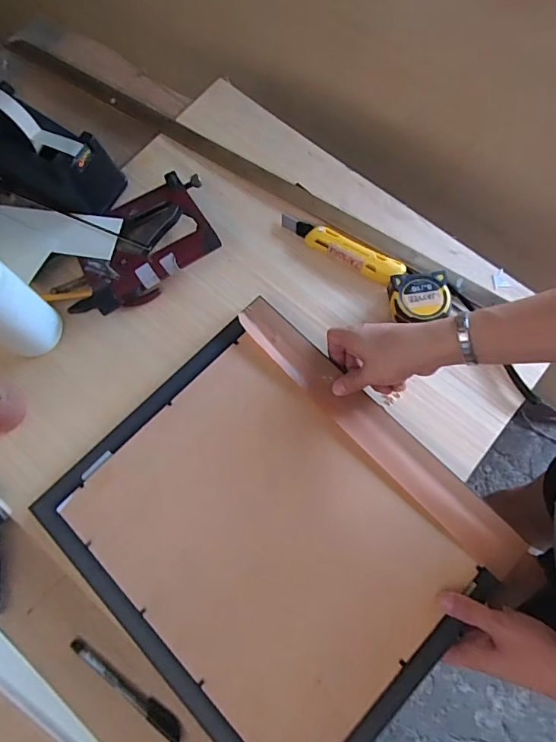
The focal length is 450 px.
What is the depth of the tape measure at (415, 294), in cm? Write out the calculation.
Edges: (388, 296), (451, 296)
True size across the view ≈ 7.6 cm
Size in pixels = 451 − 388 = 63 px
Distance from the camera = focal length × true size ÷ size in pixels = 450 × 7.6 ÷ 63 = 54.3 cm
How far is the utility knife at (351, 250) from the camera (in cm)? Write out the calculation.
Edges: (282, 215), (404, 274)
True size across the view ≈ 17.1 cm
Size in pixels = √((404 − 282)² + (274 − 215)²) = 136 px
Distance from the camera = focal length × true size ÷ size in pixels = 450 × 17.1 ÷ 136 = 56.6 cm
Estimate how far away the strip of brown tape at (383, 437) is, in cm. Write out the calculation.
Edges: (244, 309), (514, 565)
True size across the view ≈ 40.8 cm
Size in pixels = √((514 − 244)² + (565 − 309)²) = 372 px
Distance from the camera = focal length × true size ÷ size in pixels = 450 × 40.8 ÷ 372 = 49.4 cm
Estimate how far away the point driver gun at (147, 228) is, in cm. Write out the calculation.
Edges: (68, 309), (205, 217)
True size across the view ≈ 20.6 cm
Size in pixels = √((205 − 68)² + (309 − 217)²) = 165 px
Distance from the camera = focal length × true size ÷ size in pixels = 450 × 20.6 ÷ 165 = 56.2 cm
